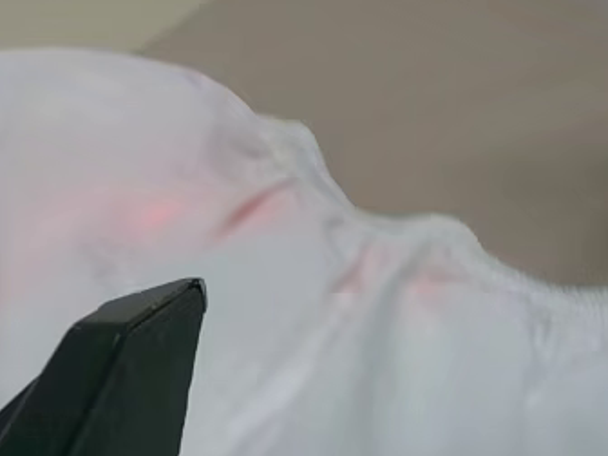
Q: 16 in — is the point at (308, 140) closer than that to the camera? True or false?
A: true
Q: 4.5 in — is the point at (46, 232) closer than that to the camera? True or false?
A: false
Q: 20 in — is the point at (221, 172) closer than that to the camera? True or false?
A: true
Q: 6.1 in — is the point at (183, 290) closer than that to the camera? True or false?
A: true
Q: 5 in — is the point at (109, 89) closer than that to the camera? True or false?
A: false
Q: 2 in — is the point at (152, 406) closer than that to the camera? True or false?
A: false
